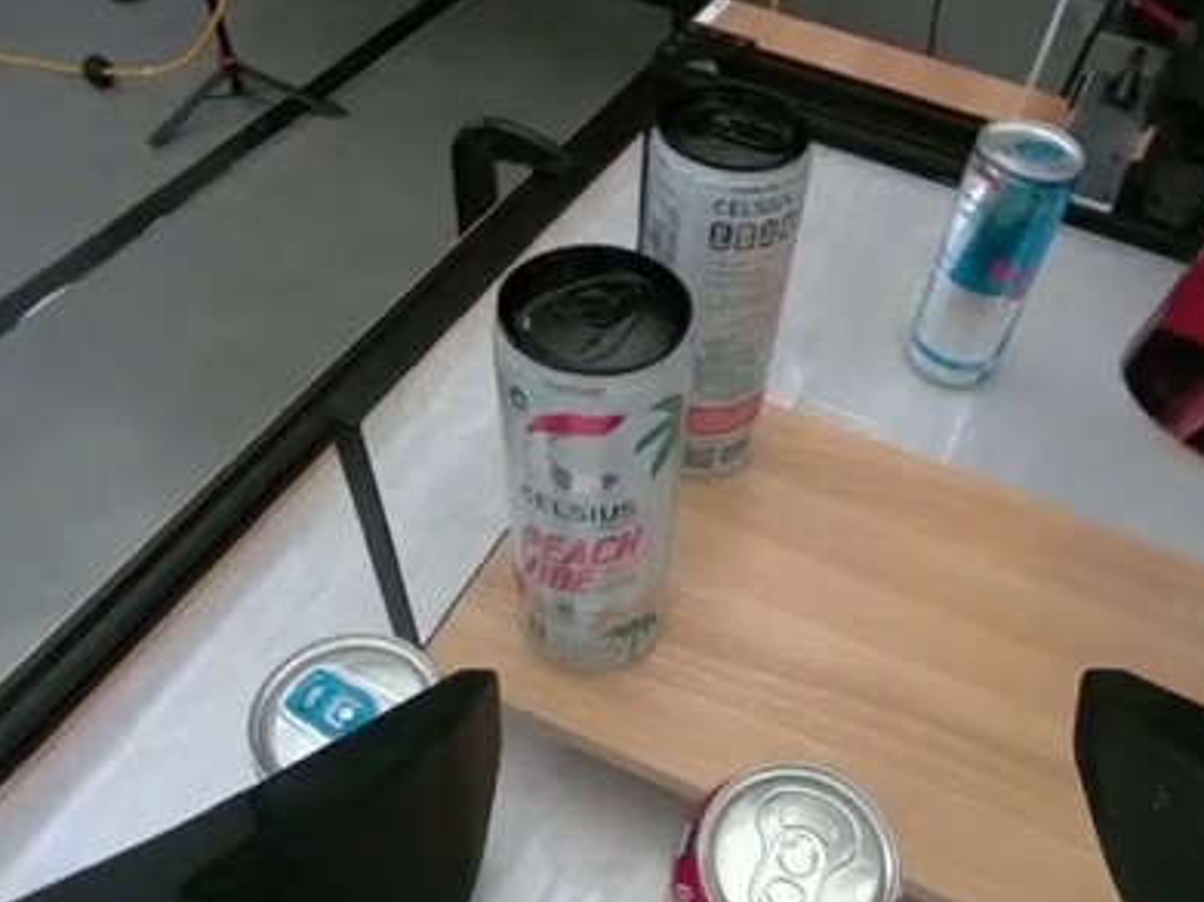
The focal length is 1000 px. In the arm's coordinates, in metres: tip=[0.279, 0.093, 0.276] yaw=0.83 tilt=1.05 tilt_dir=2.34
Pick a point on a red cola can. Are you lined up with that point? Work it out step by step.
Red cola can: at (780, 878)
Spot straight below the gripper: below the image
Error right in the image ~ 0.030 m
Error up in the image ~ 0.043 m
Image right, in the arm's axes = (cos(yaw), sin(yaw)) = (cos(0.83), sin(0.83)) = (0.675, 0.738)
Image up, in the arm's axes = (-sin(yaw), cos(yaw)) = (-0.738, 0.675)
Move = error right * image right + error up * image up = 0.030 * (0.675, 0.738) + 0.043 * (-0.738, 0.675) = (-0.011, 0.051) m
Target = tip + move = (0.279, 0.093) + (-0.011, 0.051) = (0.268, 0.144) m
Distance to move = sqrt((-0.011)**2 + 0.051**2) = 0.052 m
Lined up (within 0.02 m)? 0.052 >= 0.02, so no
